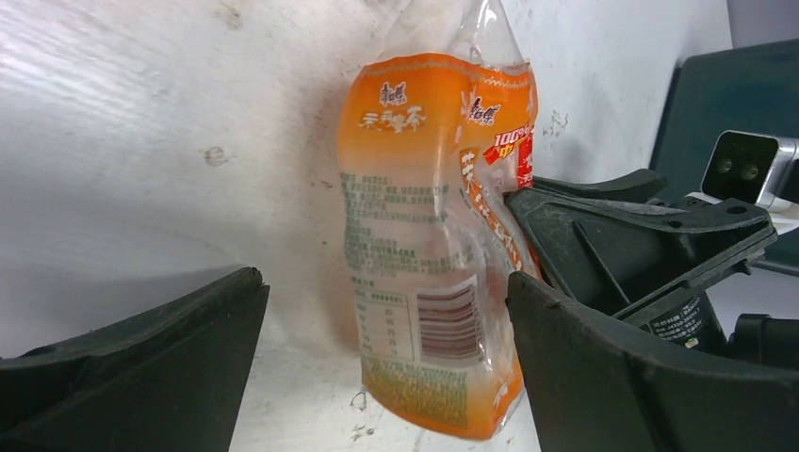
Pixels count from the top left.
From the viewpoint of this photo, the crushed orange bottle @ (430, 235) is 0.126 metres away.
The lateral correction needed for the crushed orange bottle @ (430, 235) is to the right.
